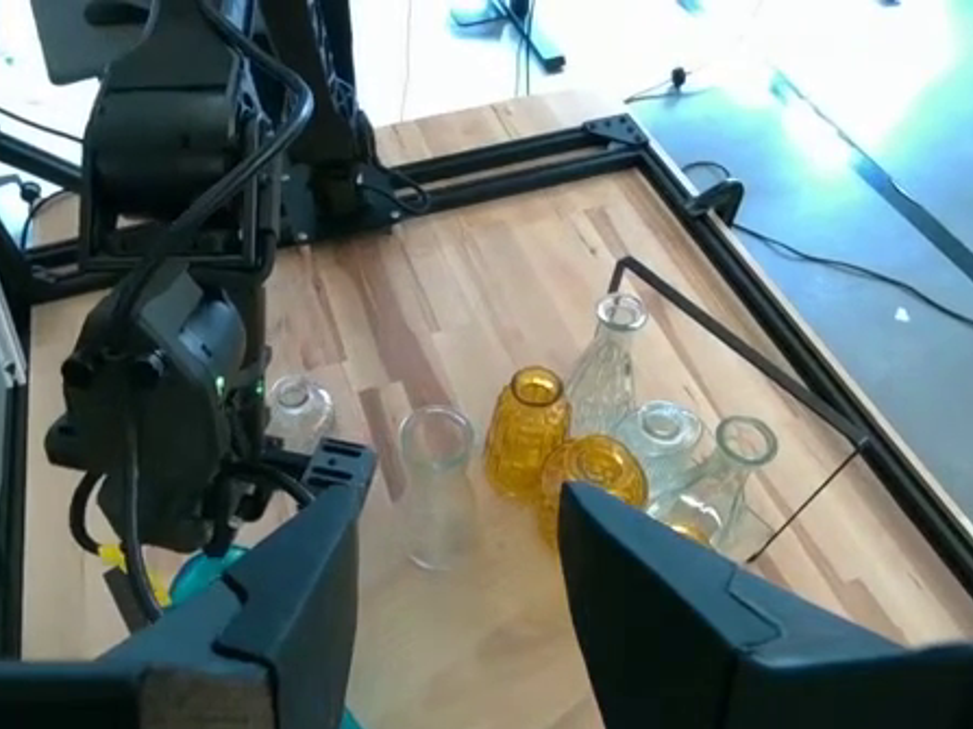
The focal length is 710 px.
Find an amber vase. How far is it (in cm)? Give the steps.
Pixel: (527, 427)
Edge pixels: (493, 421), (561, 443)
Size in pixels = sqrt((561 - 493)^2 + (443 - 421)^2) = 71 px
Real size ≈ 5.1 cm
Depth = focal length * real size / size in pixels = 710 * 5.1 / 71 = 51.0 cm
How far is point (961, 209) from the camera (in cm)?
202.4
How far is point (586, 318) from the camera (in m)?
0.725
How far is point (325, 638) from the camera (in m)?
0.077
